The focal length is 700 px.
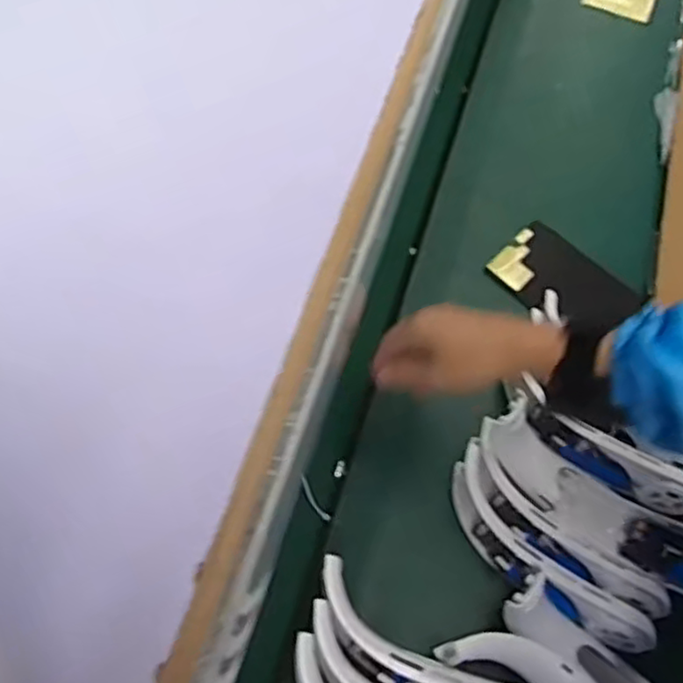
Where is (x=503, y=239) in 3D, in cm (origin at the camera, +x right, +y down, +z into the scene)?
(17.0, -10.7, 73.1)

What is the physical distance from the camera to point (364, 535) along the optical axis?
1.927ft

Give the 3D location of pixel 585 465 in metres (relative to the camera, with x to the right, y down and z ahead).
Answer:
(0.215, 0.109, 0.608)

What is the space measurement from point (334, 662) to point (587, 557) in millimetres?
210

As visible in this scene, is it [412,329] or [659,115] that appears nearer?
[412,329]

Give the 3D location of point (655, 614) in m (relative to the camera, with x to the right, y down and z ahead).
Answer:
(0.242, 0.210, 0.534)

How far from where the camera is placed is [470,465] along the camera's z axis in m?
0.576

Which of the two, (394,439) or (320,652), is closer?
(320,652)

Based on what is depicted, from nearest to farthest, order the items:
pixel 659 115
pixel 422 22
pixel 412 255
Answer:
1. pixel 422 22
2. pixel 412 255
3. pixel 659 115

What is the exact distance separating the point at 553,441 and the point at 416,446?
0.391 feet

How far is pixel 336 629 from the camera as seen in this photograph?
0.516 metres

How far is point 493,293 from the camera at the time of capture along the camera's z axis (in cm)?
69.5

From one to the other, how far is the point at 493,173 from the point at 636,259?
0.182 metres

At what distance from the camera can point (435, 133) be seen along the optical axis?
811 millimetres

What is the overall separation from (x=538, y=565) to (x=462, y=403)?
161 millimetres

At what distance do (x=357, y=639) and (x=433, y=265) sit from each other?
37.5 centimetres

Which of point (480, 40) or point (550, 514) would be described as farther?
point (480, 40)

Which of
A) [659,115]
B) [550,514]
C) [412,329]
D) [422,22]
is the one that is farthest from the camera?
[659,115]

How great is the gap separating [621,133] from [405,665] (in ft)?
2.078

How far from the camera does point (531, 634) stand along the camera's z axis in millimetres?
522

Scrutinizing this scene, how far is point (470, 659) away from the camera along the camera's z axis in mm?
500

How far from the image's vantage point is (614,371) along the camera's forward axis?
0.416 m

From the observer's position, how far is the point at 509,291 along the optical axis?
2.281ft
